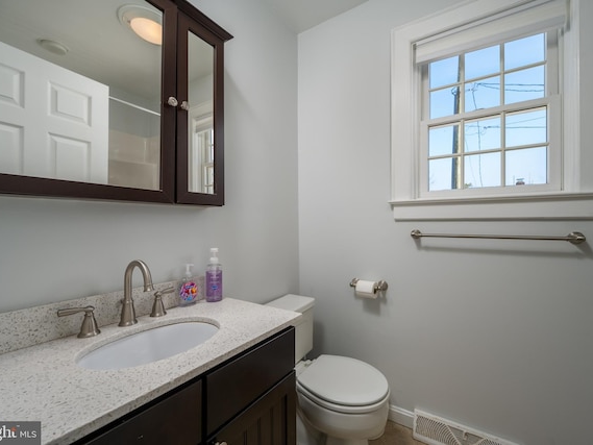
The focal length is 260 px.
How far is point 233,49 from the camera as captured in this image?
4.60 feet

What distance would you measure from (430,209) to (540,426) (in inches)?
44.4

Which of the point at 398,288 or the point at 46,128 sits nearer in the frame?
the point at 46,128

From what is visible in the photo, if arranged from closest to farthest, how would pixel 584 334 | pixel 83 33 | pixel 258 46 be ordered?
pixel 83 33 → pixel 584 334 → pixel 258 46

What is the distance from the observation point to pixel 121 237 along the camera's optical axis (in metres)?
0.97

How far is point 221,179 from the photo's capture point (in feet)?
4.06

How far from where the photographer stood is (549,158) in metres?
1.20

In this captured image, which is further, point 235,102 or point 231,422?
point 235,102

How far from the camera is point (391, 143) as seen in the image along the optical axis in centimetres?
151

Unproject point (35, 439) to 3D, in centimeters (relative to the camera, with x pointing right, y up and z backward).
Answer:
(-41, -34, -42)

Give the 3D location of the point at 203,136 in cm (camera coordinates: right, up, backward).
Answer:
(-42, 39, -117)

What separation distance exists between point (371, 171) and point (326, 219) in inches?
17.0

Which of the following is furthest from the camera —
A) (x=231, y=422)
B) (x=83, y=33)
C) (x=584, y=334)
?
(x=584, y=334)

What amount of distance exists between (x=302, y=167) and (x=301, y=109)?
0.42 m

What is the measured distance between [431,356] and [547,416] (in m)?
0.50

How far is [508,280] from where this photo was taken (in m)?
1.24

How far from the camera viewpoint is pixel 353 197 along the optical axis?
1661mm

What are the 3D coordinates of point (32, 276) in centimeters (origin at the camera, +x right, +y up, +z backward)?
(-79, -16, -79)

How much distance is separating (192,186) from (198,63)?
55 cm

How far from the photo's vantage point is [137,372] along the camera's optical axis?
614mm

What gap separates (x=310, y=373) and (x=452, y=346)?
78 centimetres

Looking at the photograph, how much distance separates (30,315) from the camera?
0.76 meters
